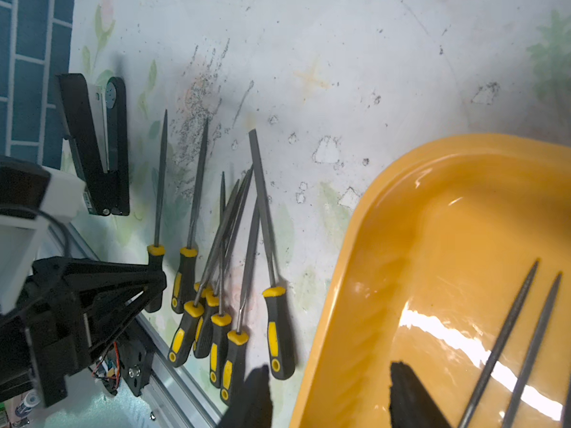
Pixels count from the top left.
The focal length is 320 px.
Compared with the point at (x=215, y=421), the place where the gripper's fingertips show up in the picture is higher.
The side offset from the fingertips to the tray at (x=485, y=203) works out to 0.081 metres right.
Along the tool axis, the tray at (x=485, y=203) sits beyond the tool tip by 0.082 metres.
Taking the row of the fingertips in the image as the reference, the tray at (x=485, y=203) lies above it.
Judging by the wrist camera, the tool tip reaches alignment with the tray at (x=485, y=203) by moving up.
